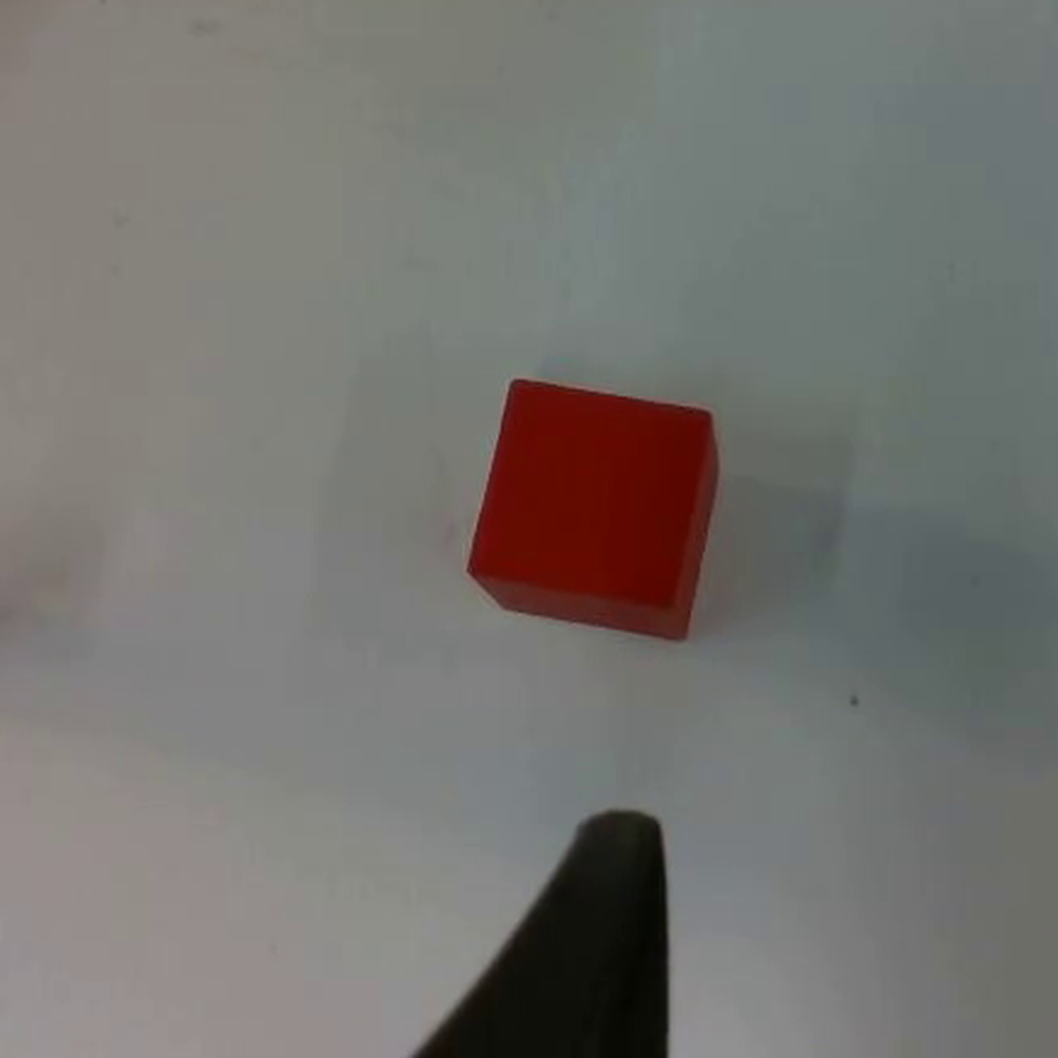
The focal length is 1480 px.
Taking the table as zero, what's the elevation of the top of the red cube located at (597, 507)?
~0.051 m
